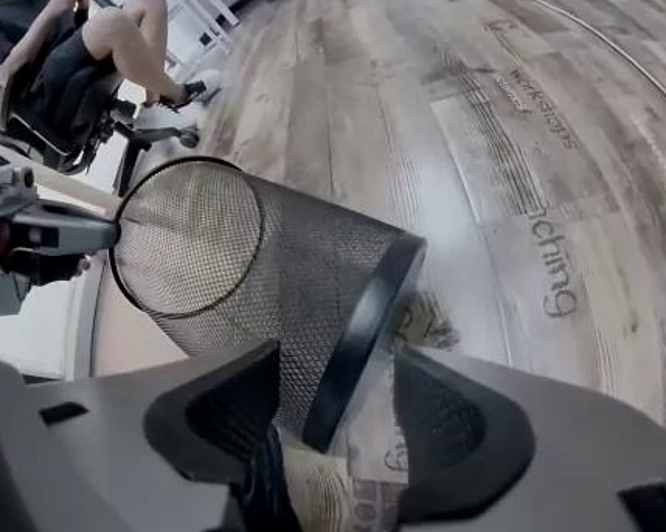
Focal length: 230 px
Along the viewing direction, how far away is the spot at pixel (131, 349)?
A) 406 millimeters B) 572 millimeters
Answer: B
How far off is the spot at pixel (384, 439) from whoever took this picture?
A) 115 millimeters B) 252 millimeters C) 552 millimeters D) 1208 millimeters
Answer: B
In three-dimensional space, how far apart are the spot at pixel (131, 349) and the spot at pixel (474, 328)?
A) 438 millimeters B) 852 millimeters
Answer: B
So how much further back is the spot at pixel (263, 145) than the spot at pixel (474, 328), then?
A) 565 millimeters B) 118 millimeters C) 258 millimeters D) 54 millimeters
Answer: C
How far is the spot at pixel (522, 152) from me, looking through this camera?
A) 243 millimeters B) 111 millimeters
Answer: A
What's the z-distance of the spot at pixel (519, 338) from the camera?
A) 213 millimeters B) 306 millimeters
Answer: A
